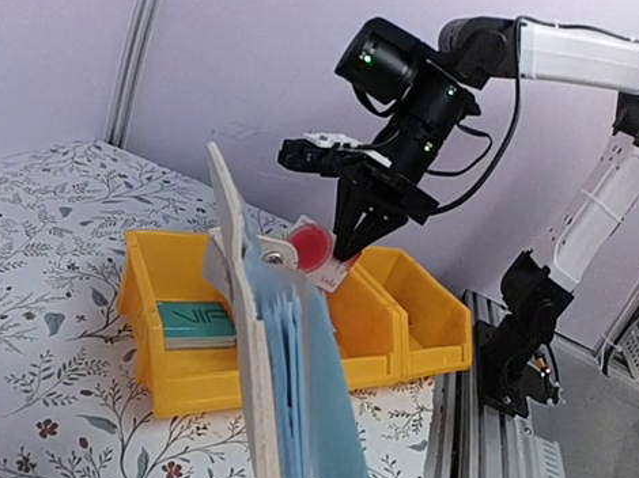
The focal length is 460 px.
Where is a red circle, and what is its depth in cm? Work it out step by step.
Position in the image: (312, 241)
Edge pixels: (305, 226), (320, 267)
Span in the image = √((320 - 305)² + (267 - 226)²) = 44 px
Actual span ≈ 4.2 cm
Depth = focal length · actual span / span in the image = 460 · 4.2 / 44 = 43.9 cm
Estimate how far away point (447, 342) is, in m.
0.52
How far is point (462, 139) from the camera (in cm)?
68.9
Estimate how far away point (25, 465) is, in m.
0.26
